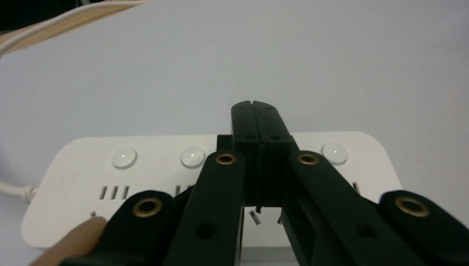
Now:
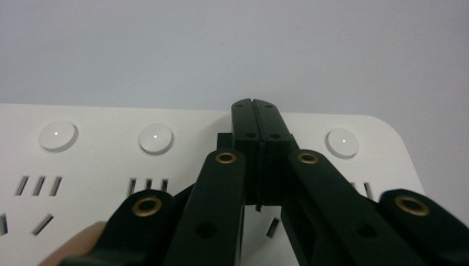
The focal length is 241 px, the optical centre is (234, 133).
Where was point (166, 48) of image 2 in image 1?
[194, 88]
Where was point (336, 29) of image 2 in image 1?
[333, 62]
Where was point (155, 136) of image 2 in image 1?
[192, 155]
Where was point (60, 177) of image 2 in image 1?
[128, 186]
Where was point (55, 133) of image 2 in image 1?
[123, 156]
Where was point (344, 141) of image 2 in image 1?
[335, 151]
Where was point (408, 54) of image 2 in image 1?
[398, 79]
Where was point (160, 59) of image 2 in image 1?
[190, 97]
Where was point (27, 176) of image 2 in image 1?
[106, 186]
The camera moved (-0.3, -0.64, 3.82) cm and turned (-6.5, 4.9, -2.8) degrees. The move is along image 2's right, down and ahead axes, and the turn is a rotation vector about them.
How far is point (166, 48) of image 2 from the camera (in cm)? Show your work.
In image 1: (194, 88)
Lens distortion: small
Without the rotation = (194, 88) rotated by (6.5, -4.9, 2.8) degrees = (174, 55)
Shift in x = 174 - 166 = 8 px, too small to triangulate
Depth by eye ≈ 18.4 cm
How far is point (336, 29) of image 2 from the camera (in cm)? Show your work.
In image 1: (333, 62)
Lens distortion: small
Without the rotation = (333, 62) rotated by (6.5, -4.9, 2.8) degrees = (317, 39)
Shift in x = 317 - 336 = -19 px
Pixels from centre = 317 - 234 = 83 px
Depth = (focal length * move right - pixels from centre * move ahead) / shift = (241 * (-0.3) - 83 * 3.82) / (-19) = (-72.3 - 317.06) / (-19) = -389.36 / (-19) = 20.5 cm
